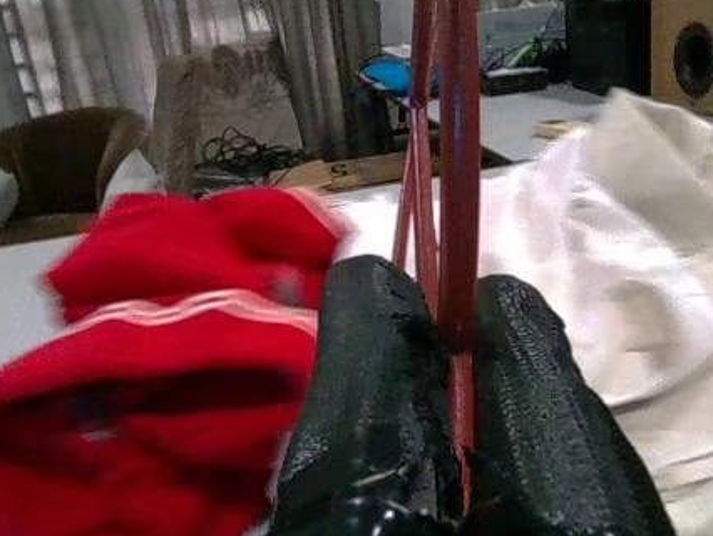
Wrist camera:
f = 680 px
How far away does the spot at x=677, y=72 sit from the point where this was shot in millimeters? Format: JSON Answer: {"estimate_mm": 1036}
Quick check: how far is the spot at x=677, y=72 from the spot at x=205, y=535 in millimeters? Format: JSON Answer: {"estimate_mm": 1022}
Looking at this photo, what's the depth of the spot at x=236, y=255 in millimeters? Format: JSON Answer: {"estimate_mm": 312}
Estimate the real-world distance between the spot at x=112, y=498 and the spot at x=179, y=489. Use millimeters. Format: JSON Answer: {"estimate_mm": 27}
